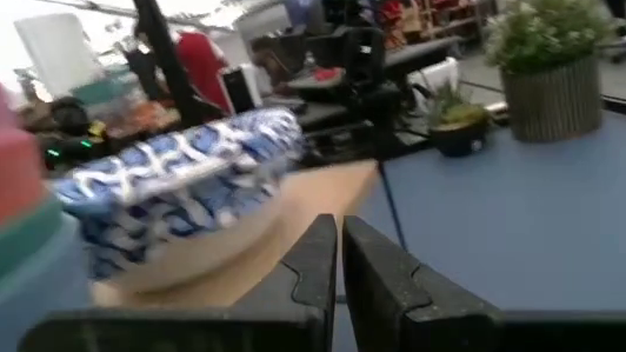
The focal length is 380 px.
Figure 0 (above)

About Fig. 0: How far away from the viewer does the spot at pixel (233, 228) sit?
196 mm

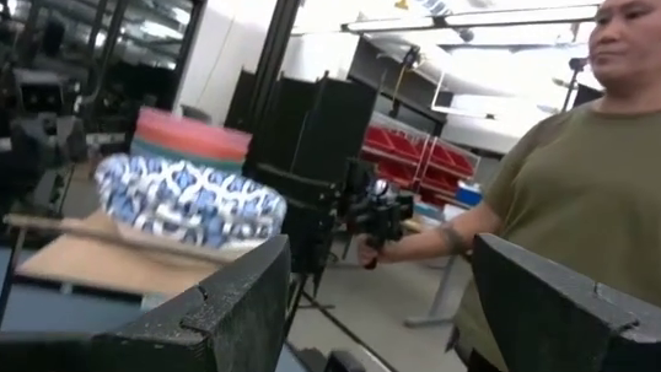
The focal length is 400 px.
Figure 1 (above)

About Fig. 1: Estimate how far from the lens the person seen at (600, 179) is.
665 mm

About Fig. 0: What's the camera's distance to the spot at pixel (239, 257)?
206 mm

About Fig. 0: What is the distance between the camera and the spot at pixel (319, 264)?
73 mm

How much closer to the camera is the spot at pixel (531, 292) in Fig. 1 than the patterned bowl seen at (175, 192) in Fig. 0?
106 mm

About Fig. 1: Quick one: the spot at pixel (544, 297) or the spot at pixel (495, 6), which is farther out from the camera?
The spot at pixel (495, 6)

